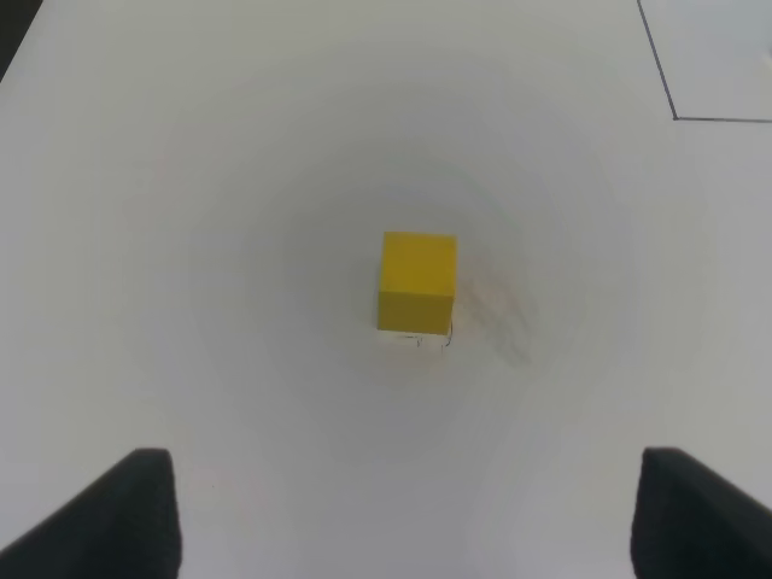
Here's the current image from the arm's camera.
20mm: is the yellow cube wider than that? Yes.
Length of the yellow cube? About 48mm.
